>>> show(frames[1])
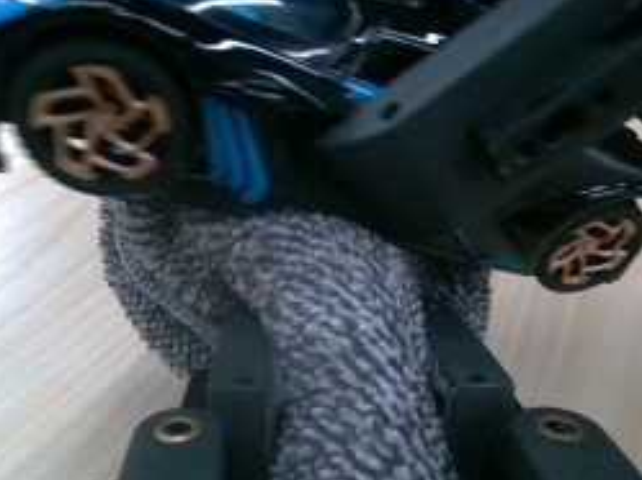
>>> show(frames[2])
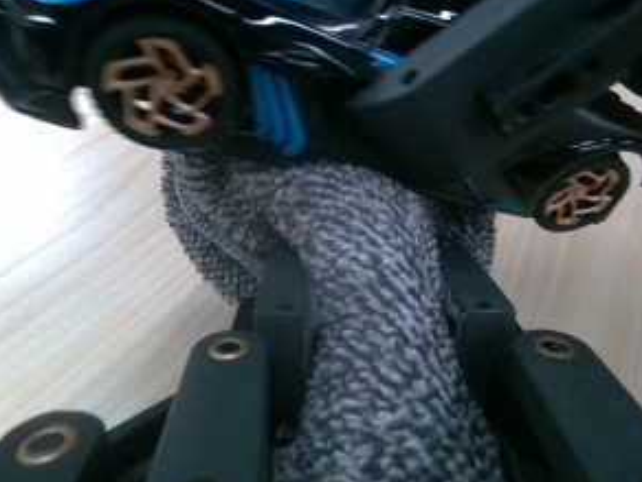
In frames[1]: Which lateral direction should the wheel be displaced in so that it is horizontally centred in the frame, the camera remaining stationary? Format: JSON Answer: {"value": "right"}
